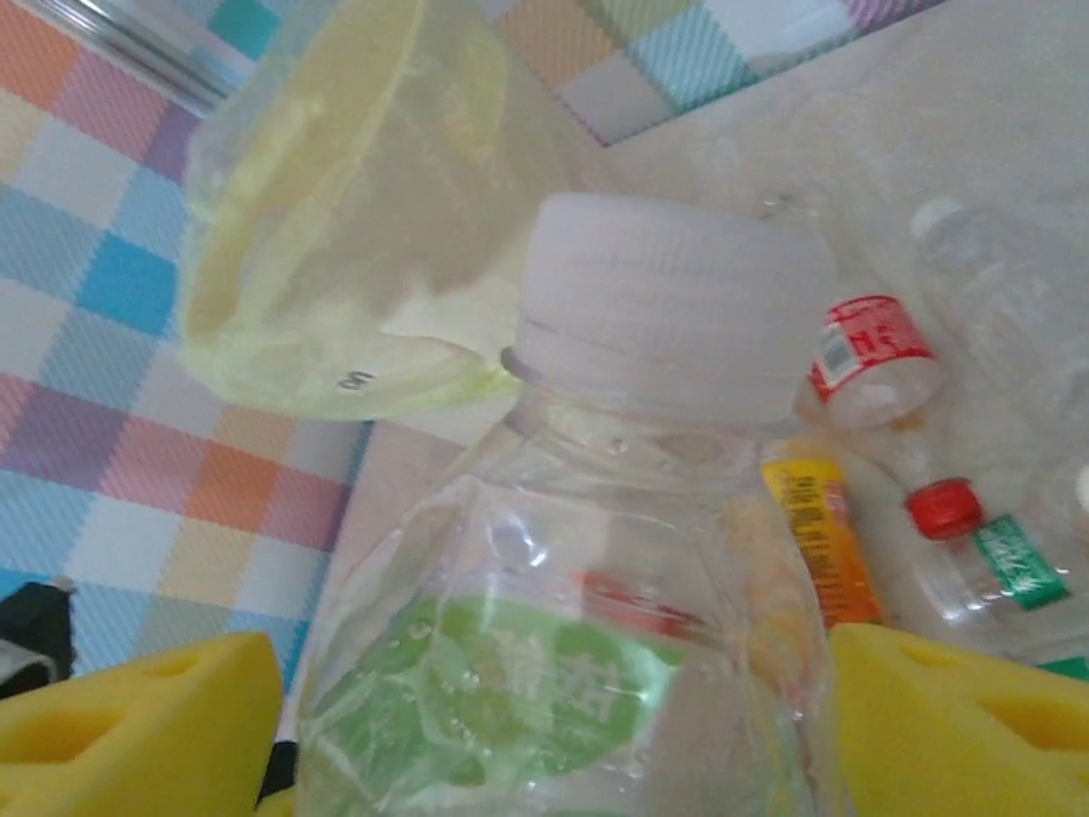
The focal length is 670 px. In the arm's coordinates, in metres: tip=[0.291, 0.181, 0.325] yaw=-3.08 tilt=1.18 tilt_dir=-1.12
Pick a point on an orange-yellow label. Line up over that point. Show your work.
Orange-yellow label: pixel (807, 485)
Where the gripper would land: (1040, 777)
Offset right in the image ~ -0.048 m
Offset up in the image ~ 0.134 m
Image right, in the arm's axes = (cos(yaw), sin(yaw)) = (cos(-3.08), sin(-3.08)) = (-0.998, -0.062)
Image up, in the arm's axes = (-sin(yaw), cos(yaw)) = (0.062, -0.998)
Move = offset right * image right + offset up * image up = -0.048 * (-0.998, -0.062) + 0.134 * (0.062, -0.998) = (0.056, -0.131) m
Target = tip + move = (0.291, 0.181) + (0.056, -0.131) = (0.347, 0.050) m
Length of the move = sqrt(0.056**2 + (-0.131)**2) = 0.142 m
Lined up before moving (within 0.02 m)? 0.142 >= 0.02, so no
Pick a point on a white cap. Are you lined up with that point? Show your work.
White cap: pixel (936, 211)
Where the gripper would land: (1040, 777)
Offset right in the image ~ 0.056 m (measured in the arm's xy plane; from this camera angle, the point appears left of the landing spot)
Offset up in the image ~ 0.276 m
Image right, in the arm's axes = (cos(yaw), sin(yaw)) = (cos(-3.08), sin(-3.08)) = (-0.998, -0.062)
Image up, in the arm's axes = (-sin(yaw), cos(yaw)) = (0.062, -0.998)
Move = offset right * image right + offset up * image up = 0.056 * (-0.998, -0.062) + 0.276 * (0.062, -0.998) = (-0.039, -0.279) m
Target = tip + move = (0.291, 0.181) + (-0.039, -0.279) = (0.252, -0.098) m
Length of the move = sqrt((-0.039)**2 + (-0.279)**2) = 0.282 m
Lined up (within 0.02 m)? 0.282 >= 0.02, so no
